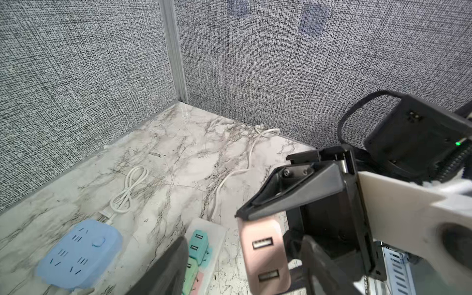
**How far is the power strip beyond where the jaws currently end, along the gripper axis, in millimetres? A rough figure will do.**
169 millimetres.

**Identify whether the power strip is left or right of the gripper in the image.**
Left.

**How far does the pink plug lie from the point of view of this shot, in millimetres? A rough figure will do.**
97 millimetres.

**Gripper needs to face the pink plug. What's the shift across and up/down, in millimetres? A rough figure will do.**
Right: 13 millimetres, down: 8 millimetres.

